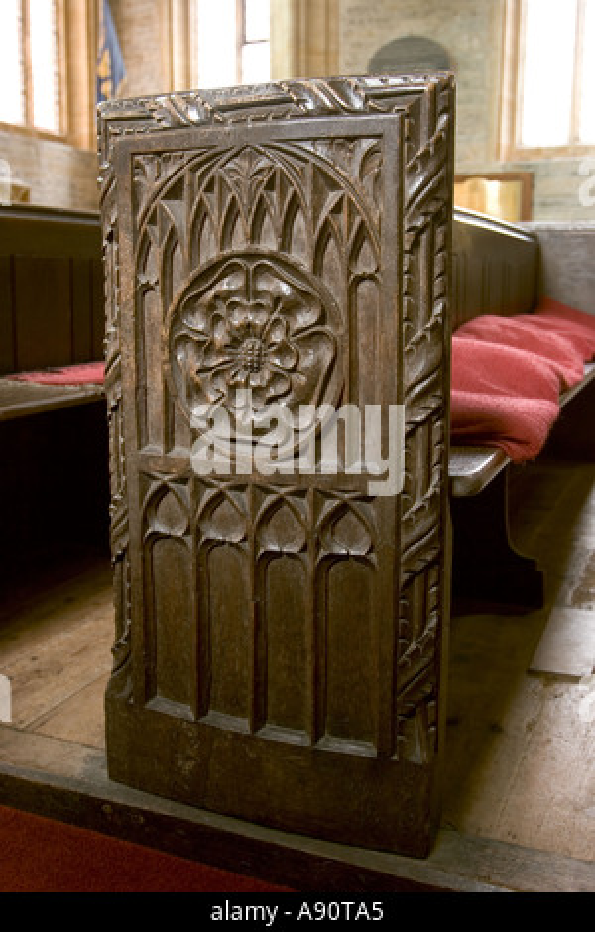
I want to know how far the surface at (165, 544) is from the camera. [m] ~1.75 m
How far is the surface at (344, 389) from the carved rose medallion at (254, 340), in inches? ~5 in
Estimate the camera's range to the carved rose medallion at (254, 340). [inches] ~65 in
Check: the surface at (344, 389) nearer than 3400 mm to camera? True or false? True
